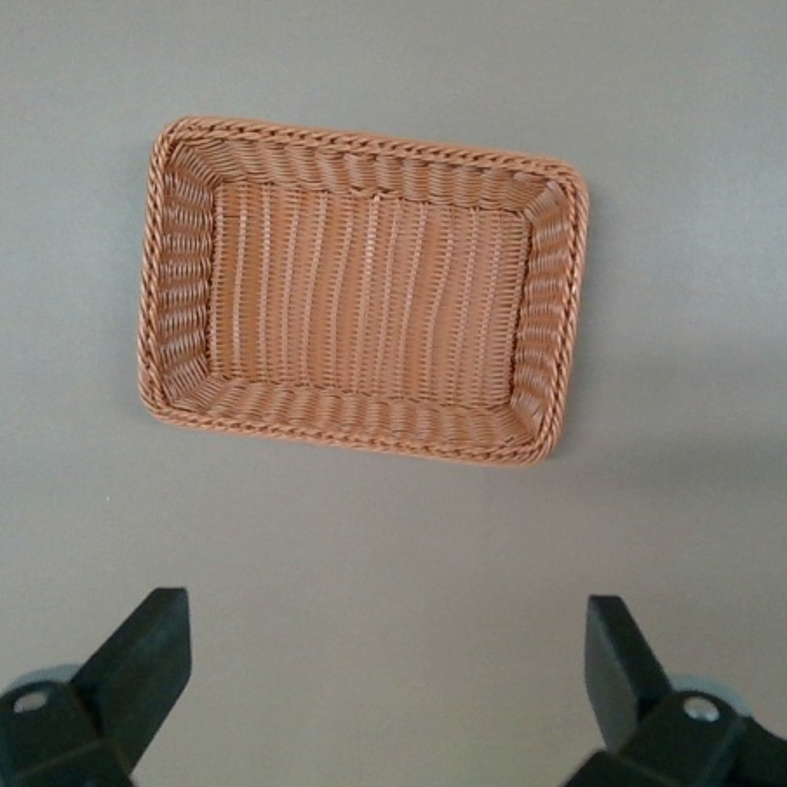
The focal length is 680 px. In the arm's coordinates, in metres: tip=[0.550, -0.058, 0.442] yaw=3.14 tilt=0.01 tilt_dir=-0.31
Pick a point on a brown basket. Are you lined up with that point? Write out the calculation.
Brown basket: pixel (354, 289)
Spot straight below the gripper: (425, 405)
Offset right in the image ≈ -0.060 m
Offset up in the image ≈ 0.102 m
Image right, in the arm's axes = (cos(yaw), sin(yaw)) = (cos(3.14), sin(3.14)) = (-1.000, 0.002)
Image up, in the arm's axes = (-sin(yaw), cos(yaw)) = (-0.002, -1.000)
Move = offset right · image right + offset up · image up = -0.060 · (-1.000, 0.002) + 0.102 · (-0.002, -1.000) = (0.060, -0.102) m
Target = tip + move = (0.550, -0.058) + (0.060, -0.102) = (0.610, -0.160) m
Distance to move = √(0.060² + (-0.102)²) = 0.118 m
Lined up (within 0.02 m)? 0.118 ≥ 0.02, so no
